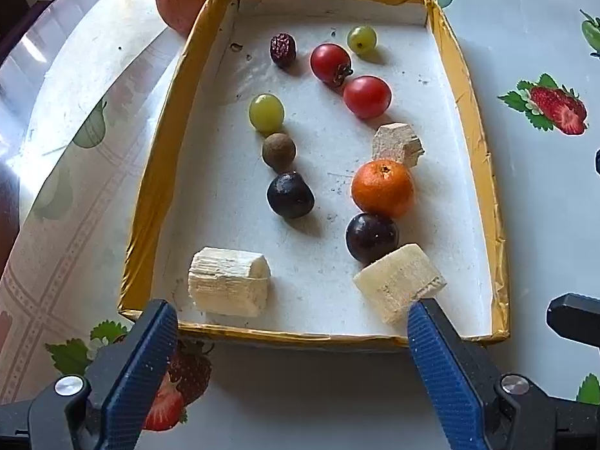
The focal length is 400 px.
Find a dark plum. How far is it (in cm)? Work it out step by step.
Position in the image: (371, 237)
Opposite edges: (347, 249), (393, 222)
Span in pixels = √((393 - 347)² + (249 - 222)²) = 53 px
Real span ≈ 2.8 cm
Depth = focal length · real span / span in pixels = 400 · 2.8 / 53 = 21.1 cm
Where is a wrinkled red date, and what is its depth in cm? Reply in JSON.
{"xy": [283, 49], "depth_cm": 29.0}
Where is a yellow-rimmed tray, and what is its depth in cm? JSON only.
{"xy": [479, 139], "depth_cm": 21.7}
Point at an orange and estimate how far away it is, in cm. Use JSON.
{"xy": [383, 187], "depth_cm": 20.6}
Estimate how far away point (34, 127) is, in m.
0.340
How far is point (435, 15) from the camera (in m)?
0.292
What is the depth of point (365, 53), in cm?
30.8
